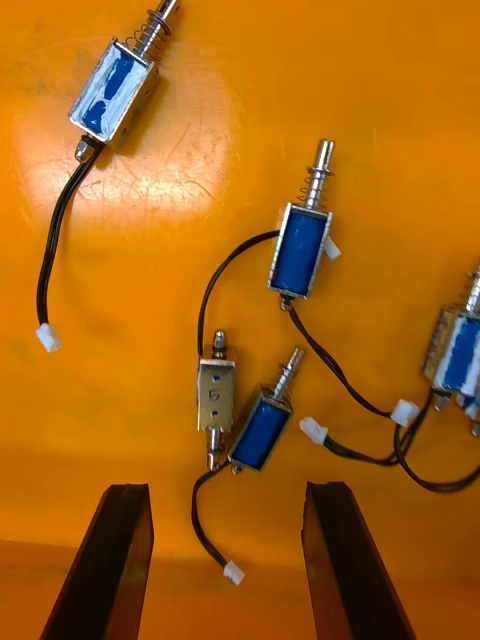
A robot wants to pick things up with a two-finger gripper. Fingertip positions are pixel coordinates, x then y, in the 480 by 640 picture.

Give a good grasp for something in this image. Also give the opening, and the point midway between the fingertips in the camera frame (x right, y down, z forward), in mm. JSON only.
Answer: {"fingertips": [[248, 217], [350, 239]], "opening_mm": 38, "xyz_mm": [25, -30, 142]}

